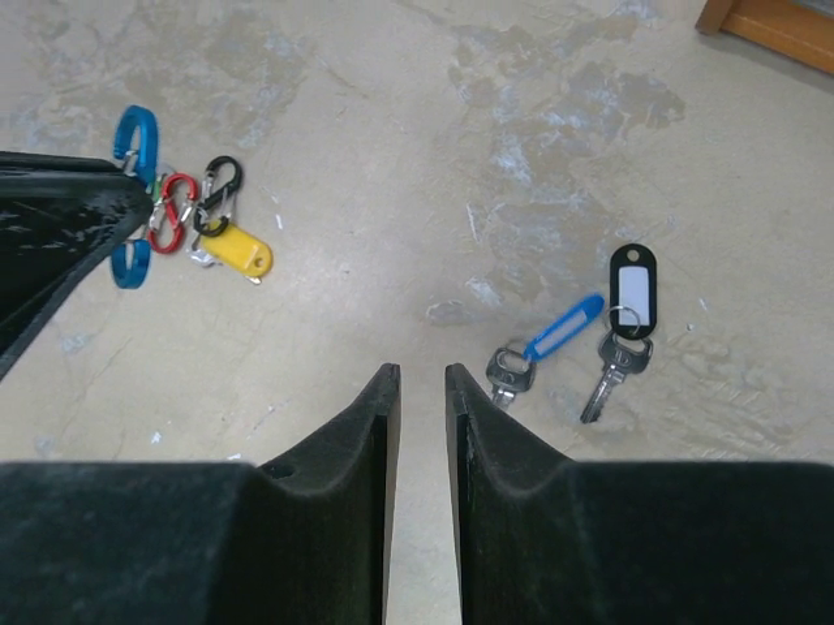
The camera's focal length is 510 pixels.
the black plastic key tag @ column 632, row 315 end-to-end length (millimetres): 48
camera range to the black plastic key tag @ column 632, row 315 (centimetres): 25
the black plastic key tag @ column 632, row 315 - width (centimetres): 2
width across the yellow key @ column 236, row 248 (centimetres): 2
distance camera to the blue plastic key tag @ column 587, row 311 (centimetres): 26
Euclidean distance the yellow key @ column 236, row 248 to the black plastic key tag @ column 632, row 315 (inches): 9
